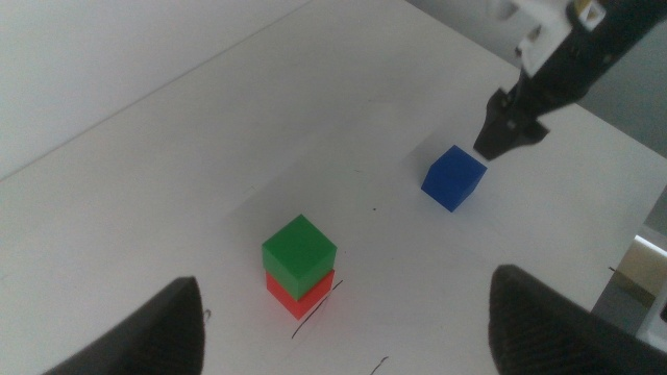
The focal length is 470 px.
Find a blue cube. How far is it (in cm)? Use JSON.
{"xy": [456, 171], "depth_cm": 57.5}
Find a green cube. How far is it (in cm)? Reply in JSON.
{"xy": [297, 251], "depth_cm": 42.6}
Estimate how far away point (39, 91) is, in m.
0.525
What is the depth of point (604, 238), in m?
0.593
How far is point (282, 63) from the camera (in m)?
0.743
